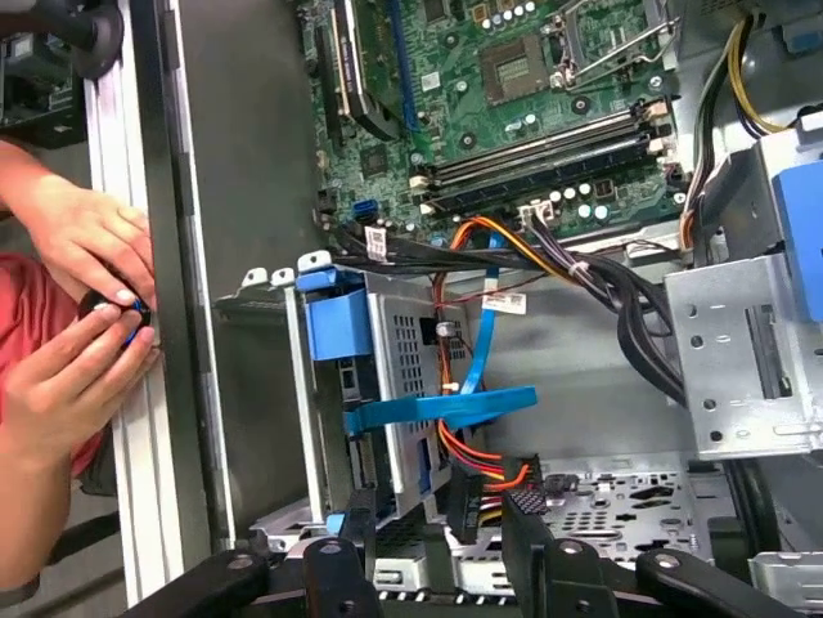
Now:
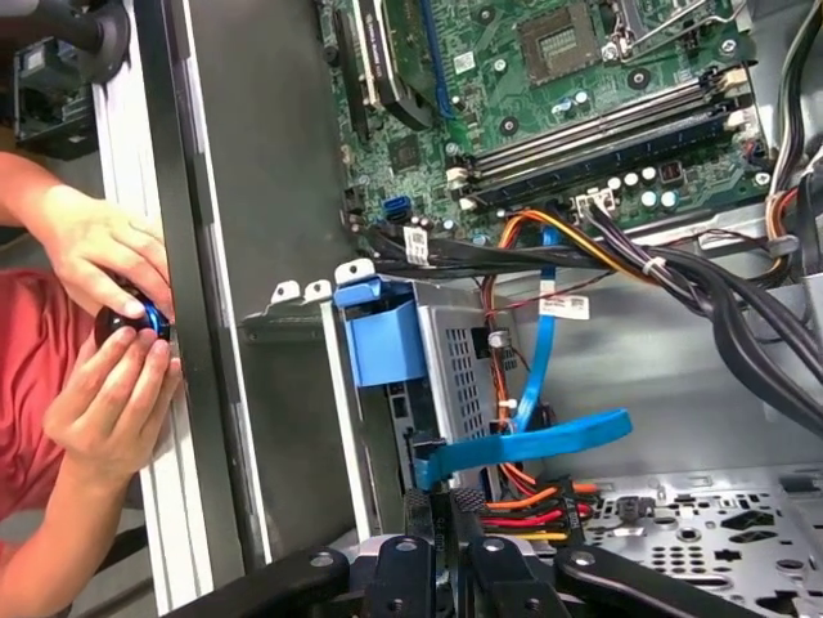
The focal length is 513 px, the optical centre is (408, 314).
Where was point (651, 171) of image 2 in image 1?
[586, 187]
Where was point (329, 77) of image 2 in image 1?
[309, 87]
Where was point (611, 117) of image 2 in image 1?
[555, 138]
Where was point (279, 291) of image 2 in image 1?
[249, 276]
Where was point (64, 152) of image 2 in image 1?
[49, 141]
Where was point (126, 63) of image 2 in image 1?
[118, 62]
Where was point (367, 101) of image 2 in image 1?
[341, 111]
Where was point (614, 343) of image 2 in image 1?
[551, 339]
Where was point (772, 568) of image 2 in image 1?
[656, 525]
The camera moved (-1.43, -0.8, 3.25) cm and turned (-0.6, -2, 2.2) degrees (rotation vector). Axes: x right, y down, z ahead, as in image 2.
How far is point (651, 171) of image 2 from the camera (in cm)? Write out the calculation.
Match in image 1: (586, 187)
Lens distortion: small
With the camera's turn undone = (586, 187) rotated by (0.6, 2, -2.2) degrees = (602, 172)
Disparity in x = 602 − 651 = -49 px
Pixels from centre = 602 − 408 = 194 px
Depth = (focal length × move right − pixels from centre × move ahead) ÷ disparity = (513 × (-1.43) − 194 × 3.25) ÷ (-49) = (-733.59 − 630.5) ÷ (-49) = -1364.09 ÷ (-49) = 27.8 cm
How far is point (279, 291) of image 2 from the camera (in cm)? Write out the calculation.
Match in image 1: (249, 276)
Lens distortion: small
With the camera's turn undone = (249, 276) rotated by (0.6, 2, -2.2) degrees = (267, 277)
Disparity in y = 277 − 291 = -14 px
Pixels from centre = 277 − 314 = -37 px
Depth = (focal length × move down − pixels from centre × move ahead) ÷ disparity = (513 × (-0.8) − (-37) × 3.25) ÷ (-14) = (-410.4 − (-120.25)) ÷ (-14) = -290.15 ÷ (-14) = 20.7 cm
